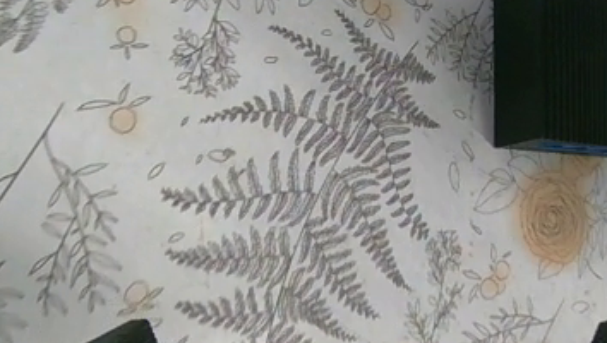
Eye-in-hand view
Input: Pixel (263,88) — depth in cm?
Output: Approx. 26.9 cm
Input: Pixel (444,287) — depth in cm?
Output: Approx. 29.3 cm
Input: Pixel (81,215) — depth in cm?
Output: Approx. 23.9 cm
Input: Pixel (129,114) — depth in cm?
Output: Approx. 24.8 cm
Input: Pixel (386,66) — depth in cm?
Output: Approx. 29.1 cm
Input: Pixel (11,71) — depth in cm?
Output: Approx. 23.5 cm
